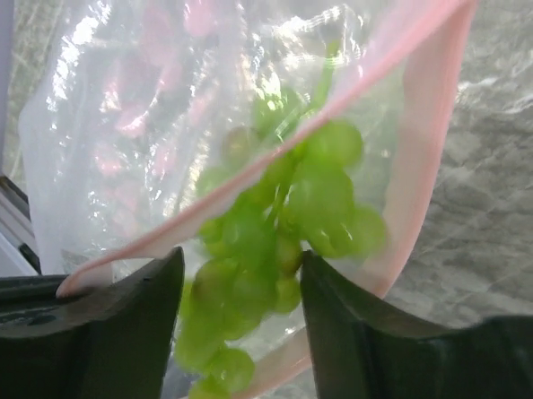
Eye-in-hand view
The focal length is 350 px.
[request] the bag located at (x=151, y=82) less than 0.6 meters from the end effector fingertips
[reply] Yes.
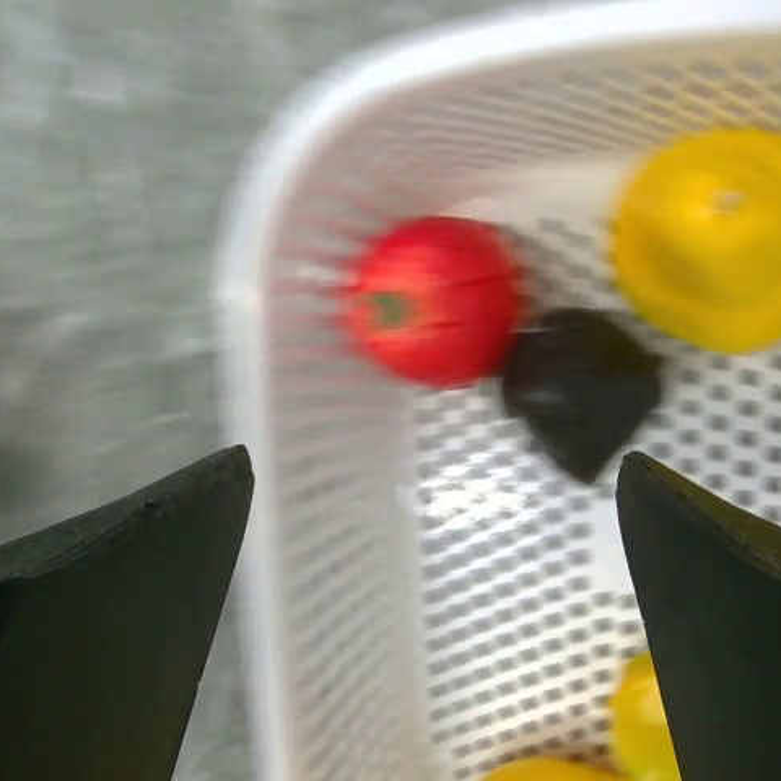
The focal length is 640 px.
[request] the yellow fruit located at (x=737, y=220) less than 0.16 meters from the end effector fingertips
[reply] Yes.
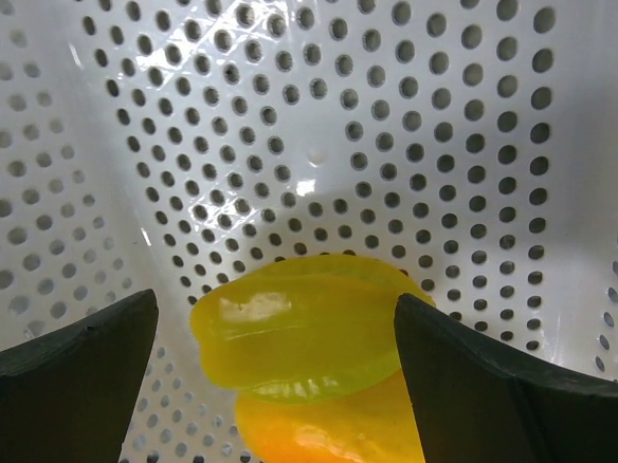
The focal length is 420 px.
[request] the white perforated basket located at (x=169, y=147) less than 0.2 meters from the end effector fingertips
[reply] Yes.
